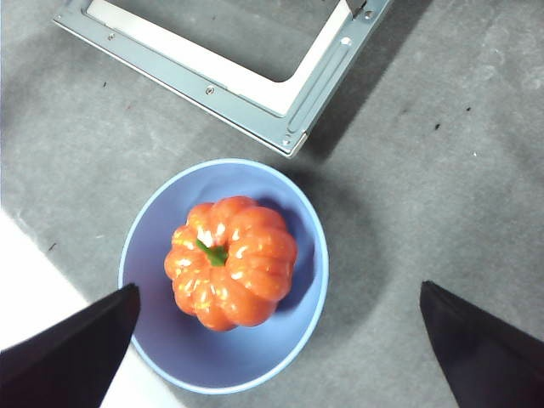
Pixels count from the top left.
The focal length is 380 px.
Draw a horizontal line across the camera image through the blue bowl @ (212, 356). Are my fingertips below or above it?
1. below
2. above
2
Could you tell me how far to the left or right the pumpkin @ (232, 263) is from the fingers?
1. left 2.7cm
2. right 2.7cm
1
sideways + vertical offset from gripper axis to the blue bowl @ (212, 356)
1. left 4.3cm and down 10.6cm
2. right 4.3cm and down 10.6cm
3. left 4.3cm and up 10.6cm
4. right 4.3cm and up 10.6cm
1
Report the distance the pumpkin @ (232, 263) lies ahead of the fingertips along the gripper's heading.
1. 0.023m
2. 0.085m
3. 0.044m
2
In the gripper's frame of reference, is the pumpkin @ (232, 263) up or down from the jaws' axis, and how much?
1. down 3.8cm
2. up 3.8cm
1
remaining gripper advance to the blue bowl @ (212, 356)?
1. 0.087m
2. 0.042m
1
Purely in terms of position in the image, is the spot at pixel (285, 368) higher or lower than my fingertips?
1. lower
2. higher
1
